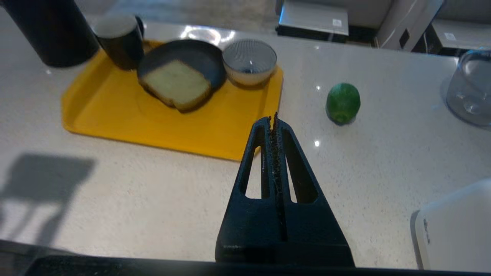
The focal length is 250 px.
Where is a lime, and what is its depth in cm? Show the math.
Position in the image: (342, 102)
Edges: (327, 98), (359, 109)
Size in pixels = √((359 - 327)² + (109 - 98)²) = 34 px
Physical size ≈ 6.4 cm
Distance = focal length × physical size / size in pixels = 250 × 6.4 / 34 = 47.1 cm
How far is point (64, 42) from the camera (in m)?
0.54
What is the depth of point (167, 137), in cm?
47.8
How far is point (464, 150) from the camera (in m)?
0.48
